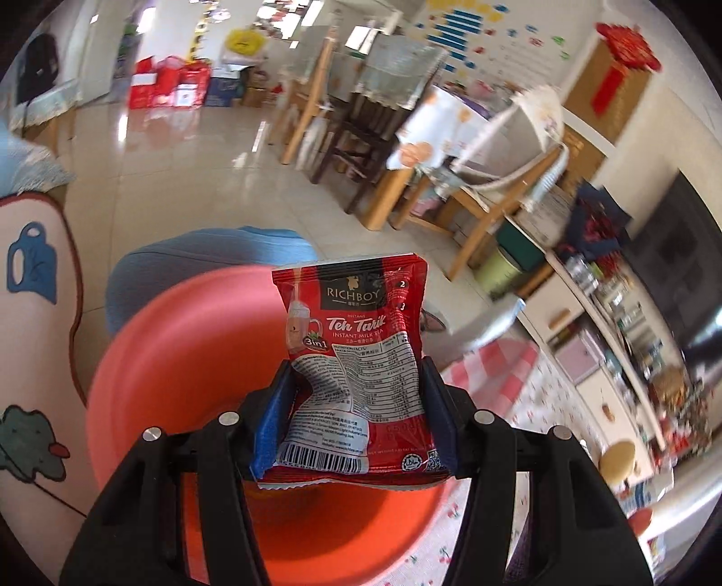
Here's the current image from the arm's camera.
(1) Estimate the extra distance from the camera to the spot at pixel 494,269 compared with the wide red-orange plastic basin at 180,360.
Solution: 123.6 centimeters
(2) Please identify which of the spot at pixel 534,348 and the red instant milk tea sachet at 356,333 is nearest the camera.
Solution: the red instant milk tea sachet at 356,333
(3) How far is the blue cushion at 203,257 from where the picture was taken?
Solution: 22.4 centimeters
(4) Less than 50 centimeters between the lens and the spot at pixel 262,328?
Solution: yes
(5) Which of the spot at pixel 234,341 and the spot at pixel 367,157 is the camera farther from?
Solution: the spot at pixel 367,157
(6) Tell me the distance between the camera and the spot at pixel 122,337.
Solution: 10.7 centimeters
